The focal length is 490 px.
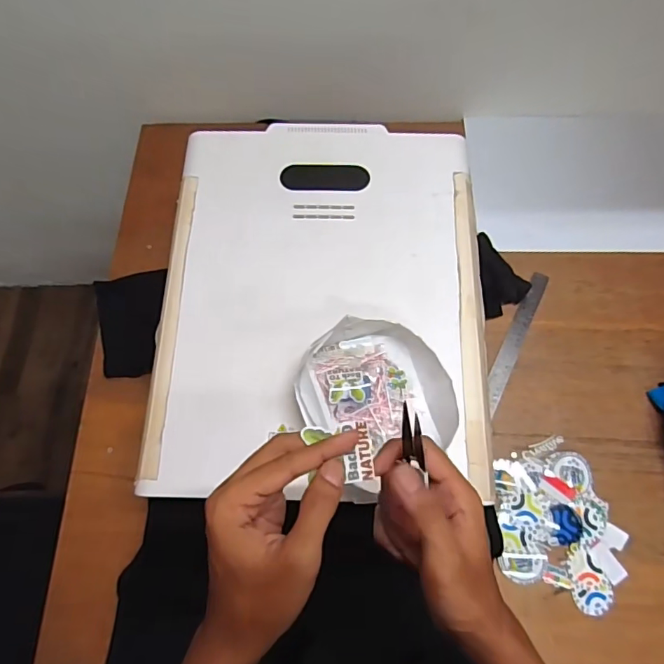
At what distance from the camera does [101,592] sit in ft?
2.098

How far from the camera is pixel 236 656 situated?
287 mm

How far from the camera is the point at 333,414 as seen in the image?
553mm

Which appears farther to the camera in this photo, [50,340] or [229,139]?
[50,340]

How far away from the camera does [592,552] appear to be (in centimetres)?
66.1

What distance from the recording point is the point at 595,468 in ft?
2.324

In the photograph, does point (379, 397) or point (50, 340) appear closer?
point (379, 397)

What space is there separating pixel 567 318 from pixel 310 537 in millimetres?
642

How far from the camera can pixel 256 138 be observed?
0.699 m

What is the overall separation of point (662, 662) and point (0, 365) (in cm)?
186.9

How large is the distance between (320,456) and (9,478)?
1.594 meters

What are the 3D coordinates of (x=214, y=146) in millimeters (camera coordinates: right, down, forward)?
(-167, -264, 691)

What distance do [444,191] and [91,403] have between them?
60.4 centimetres

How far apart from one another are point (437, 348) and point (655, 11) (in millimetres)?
751

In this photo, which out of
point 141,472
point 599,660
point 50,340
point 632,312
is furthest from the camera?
point 50,340

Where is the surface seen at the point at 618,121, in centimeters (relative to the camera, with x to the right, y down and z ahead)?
(54.9, -40.4, 93.3)

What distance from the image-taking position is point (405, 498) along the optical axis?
300 millimetres

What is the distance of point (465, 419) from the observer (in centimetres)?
55.9

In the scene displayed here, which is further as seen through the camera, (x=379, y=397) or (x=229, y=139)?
(x=229, y=139)

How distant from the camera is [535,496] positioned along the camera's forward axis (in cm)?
68.3

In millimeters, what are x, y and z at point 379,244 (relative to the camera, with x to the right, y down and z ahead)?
(63, -115, 641)

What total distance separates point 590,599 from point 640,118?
2.731 ft

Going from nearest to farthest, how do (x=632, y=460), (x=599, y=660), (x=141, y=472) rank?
(x=141, y=472) < (x=599, y=660) < (x=632, y=460)
